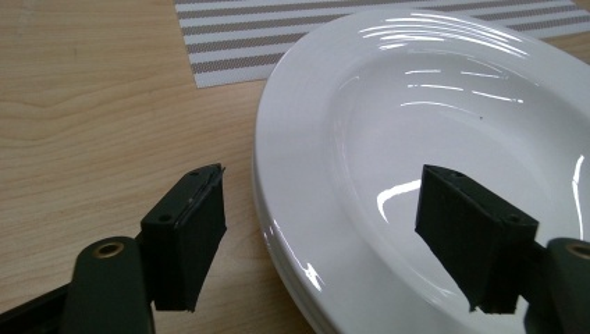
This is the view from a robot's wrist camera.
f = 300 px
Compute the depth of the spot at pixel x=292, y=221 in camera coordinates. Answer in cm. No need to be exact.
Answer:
approximately 10 centimetres
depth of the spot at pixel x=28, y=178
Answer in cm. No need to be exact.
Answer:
approximately 15 centimetres
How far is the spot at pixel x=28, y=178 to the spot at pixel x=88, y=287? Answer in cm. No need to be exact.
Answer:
approximately 14 centimetres
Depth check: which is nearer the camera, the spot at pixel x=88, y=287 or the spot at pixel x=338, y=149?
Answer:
the spot at pixel x=88, y=287
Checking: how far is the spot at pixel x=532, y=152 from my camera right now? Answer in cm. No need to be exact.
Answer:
approximately 17 centimetres
